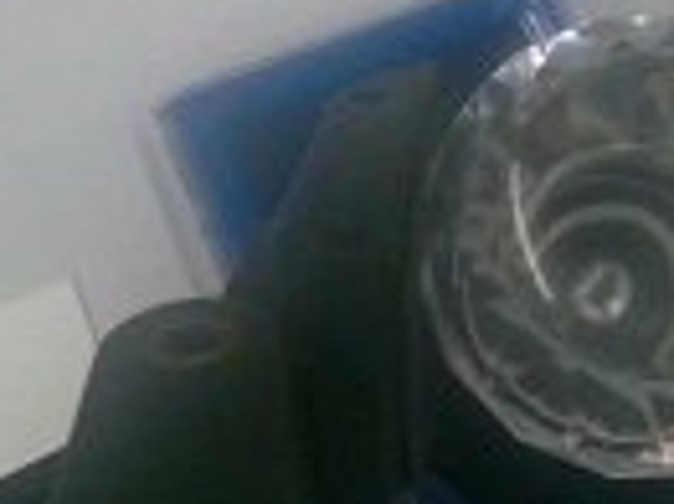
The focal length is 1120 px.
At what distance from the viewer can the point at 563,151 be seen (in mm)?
87

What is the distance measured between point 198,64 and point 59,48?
2.9 centimetres

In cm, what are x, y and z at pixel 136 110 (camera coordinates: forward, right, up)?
(24.7, -4.1, 3.1)

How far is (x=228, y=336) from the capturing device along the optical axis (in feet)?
0.250

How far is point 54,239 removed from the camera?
0.242 meters

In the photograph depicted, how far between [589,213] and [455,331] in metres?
0.014

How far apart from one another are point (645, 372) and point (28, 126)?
18.9cm

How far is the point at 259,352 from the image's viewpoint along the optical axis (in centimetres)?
7.4

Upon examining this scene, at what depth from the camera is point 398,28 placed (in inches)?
9.17

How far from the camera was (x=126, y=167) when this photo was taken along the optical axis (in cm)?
24.4

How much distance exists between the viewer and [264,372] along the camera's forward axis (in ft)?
0.238

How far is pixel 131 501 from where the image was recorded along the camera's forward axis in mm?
64

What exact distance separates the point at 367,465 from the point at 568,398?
0.050 ft

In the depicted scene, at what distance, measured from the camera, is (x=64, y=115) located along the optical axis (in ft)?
0.813

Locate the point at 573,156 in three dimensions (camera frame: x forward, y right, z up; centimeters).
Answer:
(8.7, 1.9, 0.8)

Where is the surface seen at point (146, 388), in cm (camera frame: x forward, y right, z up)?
(7.2, -1.1, -0.8)
